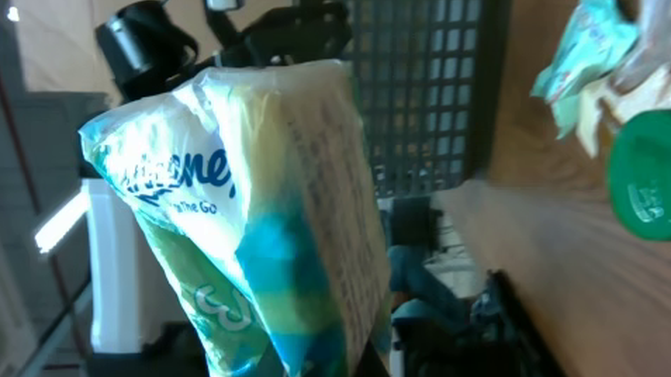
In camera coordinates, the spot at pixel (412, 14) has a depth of 564 mm.
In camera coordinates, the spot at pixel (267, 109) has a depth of 67 mm.
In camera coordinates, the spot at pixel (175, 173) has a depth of 79 mm.
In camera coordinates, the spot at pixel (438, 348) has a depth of 505 mm.
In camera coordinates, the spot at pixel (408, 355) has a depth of 488 mm.
